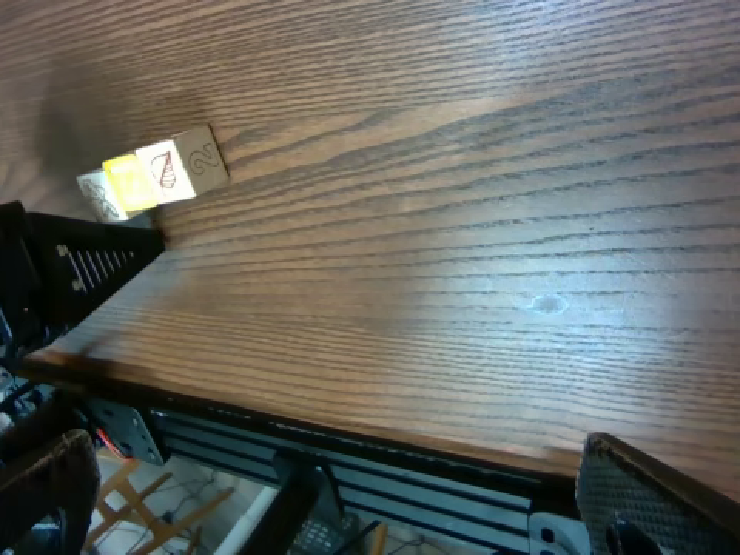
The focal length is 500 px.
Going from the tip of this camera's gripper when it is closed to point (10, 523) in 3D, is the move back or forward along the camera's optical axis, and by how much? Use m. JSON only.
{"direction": "back", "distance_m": 0.028}

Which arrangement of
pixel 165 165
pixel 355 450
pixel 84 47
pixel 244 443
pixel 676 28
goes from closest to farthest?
pixel 676 28 → pixel 165 165 → pixel 84 47 → pixel 355 450 → pixel 244 443

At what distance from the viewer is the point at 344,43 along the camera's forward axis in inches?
8.27

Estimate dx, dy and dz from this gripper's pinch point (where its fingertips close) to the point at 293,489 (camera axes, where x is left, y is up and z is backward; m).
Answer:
(0.046, -0.111, -0.244)

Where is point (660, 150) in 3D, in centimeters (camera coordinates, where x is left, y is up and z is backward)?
(-10.3, 4.5, -18.4)

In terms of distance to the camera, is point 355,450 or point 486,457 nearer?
point 486,457

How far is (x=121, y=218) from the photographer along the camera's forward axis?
28.5cm

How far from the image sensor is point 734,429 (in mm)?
224

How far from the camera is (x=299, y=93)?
230 mm

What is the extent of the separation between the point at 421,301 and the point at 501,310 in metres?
0.040

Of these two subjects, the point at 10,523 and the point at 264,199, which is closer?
the point at 10,523

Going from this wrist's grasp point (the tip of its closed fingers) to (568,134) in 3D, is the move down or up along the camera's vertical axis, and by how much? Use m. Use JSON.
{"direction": "up", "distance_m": 0.088}

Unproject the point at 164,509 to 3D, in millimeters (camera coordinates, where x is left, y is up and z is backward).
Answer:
(857, -966, -2017)

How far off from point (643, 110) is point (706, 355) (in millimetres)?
105

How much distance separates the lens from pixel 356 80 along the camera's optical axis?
0.216 m

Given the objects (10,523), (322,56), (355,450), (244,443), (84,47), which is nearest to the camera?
(10,523)

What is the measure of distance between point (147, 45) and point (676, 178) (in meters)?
0.249

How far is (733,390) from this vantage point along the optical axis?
0.711 feet

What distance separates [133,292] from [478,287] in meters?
0.261

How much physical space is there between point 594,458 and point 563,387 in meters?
0.168

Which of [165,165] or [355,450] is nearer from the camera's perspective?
[165,165]

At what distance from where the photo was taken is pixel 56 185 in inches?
13.44

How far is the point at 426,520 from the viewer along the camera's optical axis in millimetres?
319

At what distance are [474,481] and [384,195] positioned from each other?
0.169 m

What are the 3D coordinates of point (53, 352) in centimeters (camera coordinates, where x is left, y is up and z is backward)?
(31.7, -7.5, -47.7)

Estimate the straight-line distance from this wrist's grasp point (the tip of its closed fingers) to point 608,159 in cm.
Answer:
15.7

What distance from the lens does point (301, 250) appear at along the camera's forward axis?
0.276m
